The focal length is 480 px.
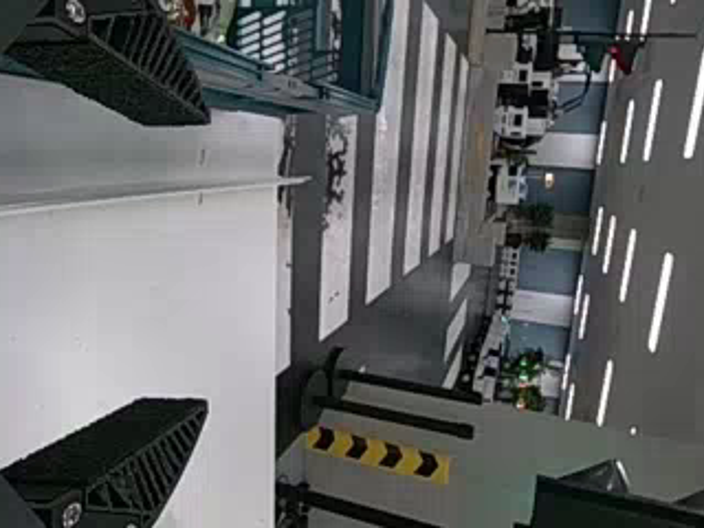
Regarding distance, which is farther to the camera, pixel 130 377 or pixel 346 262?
pixel 346 262

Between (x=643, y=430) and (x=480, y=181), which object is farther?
(x=480, y=181)

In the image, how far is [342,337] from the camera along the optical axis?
2974mm

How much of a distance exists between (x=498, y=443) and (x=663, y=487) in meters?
0.81

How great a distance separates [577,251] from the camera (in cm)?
1371.2

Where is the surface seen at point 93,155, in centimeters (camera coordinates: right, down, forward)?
(-18.7, -7.9, 35.9)

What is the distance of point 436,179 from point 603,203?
8.34m

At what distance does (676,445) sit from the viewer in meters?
2.59

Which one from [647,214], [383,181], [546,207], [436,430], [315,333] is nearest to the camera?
[436,430]

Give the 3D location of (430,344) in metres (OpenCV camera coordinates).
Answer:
(0.970, 0.990, 5.836)

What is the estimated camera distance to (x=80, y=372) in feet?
1.21

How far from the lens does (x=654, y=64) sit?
7685 mm

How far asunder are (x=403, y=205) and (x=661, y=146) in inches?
198.68

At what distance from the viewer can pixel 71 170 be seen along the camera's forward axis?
13.53 inches

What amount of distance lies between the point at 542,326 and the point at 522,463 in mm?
12768

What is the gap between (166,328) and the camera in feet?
1.46

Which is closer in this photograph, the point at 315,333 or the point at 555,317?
the point at 315,333

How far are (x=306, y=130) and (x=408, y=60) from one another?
1697 millimetres

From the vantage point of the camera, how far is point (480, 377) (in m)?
9.45

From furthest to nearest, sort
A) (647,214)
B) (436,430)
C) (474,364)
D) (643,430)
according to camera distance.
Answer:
1. (474,364)
2. (647,214)
3. (643,430)
4. (436,430)

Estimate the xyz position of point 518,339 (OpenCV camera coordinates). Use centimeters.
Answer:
(515.8, 235.7, 1445.2)

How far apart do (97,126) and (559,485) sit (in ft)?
5.51

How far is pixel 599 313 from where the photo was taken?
9810 mm
